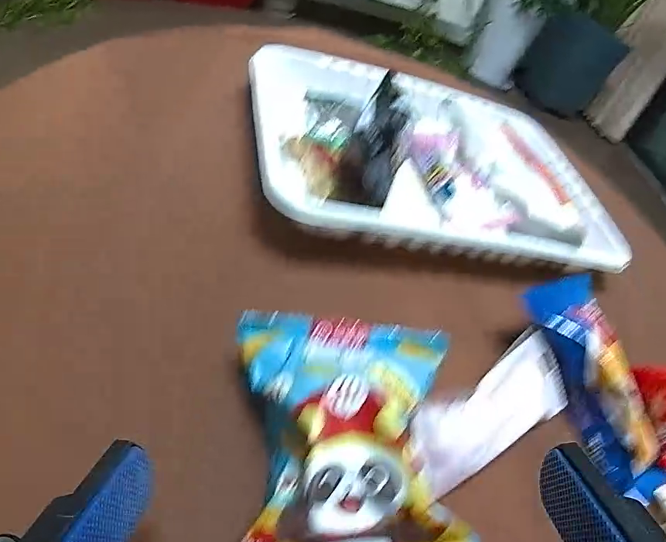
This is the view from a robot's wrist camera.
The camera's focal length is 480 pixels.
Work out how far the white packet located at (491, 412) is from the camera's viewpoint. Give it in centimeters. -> 22.0 centimeters
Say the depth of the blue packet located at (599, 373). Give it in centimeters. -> 22.4 centimeters
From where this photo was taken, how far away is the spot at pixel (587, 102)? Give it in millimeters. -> 2032 millimeters
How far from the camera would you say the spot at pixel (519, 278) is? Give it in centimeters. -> 31.2 centimeters
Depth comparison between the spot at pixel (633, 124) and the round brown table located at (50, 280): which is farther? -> the spot at pixel (633, 124)
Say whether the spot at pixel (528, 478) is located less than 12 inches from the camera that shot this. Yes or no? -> yes
